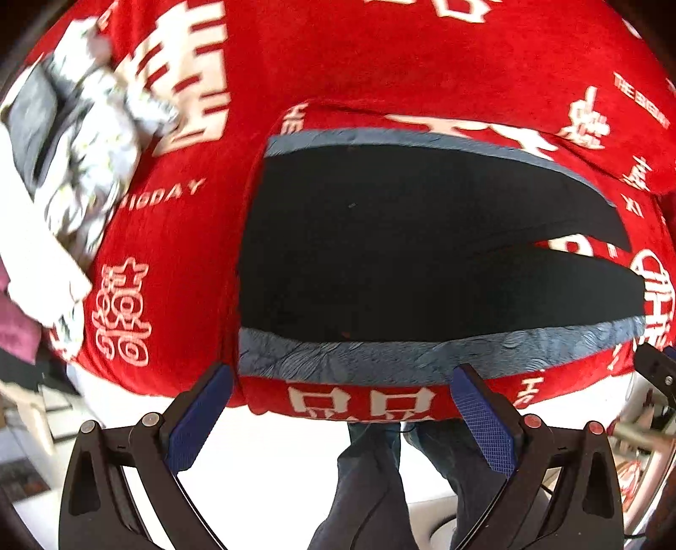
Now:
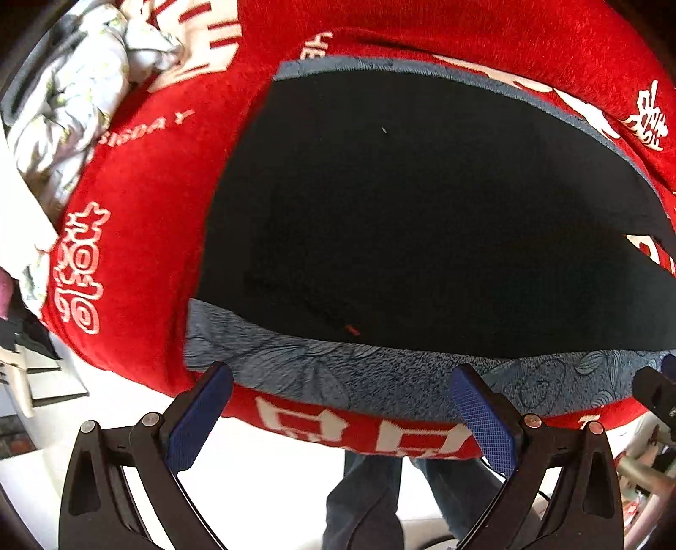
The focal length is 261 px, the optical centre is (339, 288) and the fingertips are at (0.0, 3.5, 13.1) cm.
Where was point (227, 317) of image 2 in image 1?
[267, 335]
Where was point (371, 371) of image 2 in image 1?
[359, 356]
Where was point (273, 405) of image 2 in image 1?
[300, 391]
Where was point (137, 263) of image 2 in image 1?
[182, 305]
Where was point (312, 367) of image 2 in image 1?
[325, 359]
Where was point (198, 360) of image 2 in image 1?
[249, 369]
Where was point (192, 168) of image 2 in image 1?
[216, 230]
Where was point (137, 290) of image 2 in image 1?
[185, 325]
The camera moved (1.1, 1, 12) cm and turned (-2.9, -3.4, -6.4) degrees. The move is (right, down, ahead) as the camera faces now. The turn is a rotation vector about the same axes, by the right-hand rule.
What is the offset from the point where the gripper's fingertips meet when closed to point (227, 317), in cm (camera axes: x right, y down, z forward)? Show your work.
Match in image 1: (267, 335)
Lens distortion: too large to triangulate
Depth by eye ≈ 17.8 cm
Right of the camera ≈ -8.3 cm
Down from the camera ≈ 2.2 cm
Offset = (right, down, depth) - fingertips = (-8.3, 2.2, 17.8) - (0.0, 3.5, 13.1) = (-8.3, -1.3, 4.7) cm
Would closing now pinch that exact spot? no
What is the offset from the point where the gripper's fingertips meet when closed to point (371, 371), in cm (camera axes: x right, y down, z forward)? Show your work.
Match in image 1: (359, 356)
Lens distortion: small
With the camera's turn undone = (359, 356) rotated by (2.9, 3.4, 6.4) degrees = (367, 345)
Shift in y = 345 - 371 = -26 px
Pixels from centre = 345 - 288 = 57 px
Depth = (focal length × move down - pixels from centre × move ahead) / shift = (261 × 1 - 57 × 12) / (-26) = (261 - 684) / (-26) = -423 / (-26) = 16.3 cm
Right of the camera ≈ 2.1 cm
Down from the camera ≈ 5.4 cm
Offset = (right, down, depth) - fingertips = (2.1, 5.4, 16.3) - (0.0, 3.5, 13.1) = (2.1, 1.9, 3.2) cm
Would closing now pinch that exact spot? no
